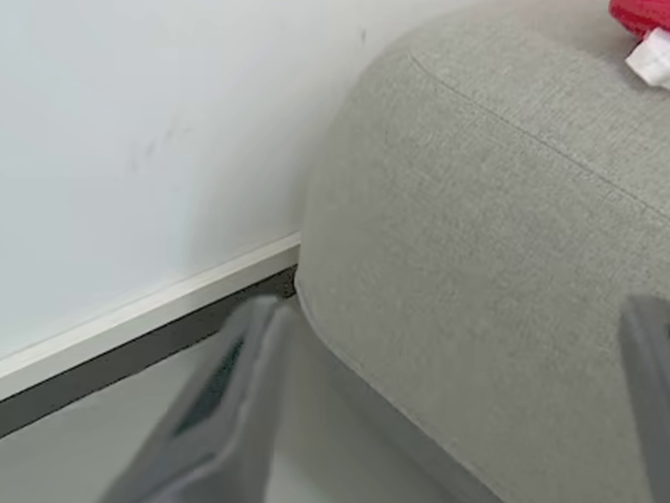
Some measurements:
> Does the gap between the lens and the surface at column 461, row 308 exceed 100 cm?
No.
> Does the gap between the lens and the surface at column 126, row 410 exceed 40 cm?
Yes.
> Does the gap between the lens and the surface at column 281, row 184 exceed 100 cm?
No.
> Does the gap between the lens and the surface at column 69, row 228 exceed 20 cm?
Yes.
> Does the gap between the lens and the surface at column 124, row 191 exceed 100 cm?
No.
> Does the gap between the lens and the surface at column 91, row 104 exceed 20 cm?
Yes.
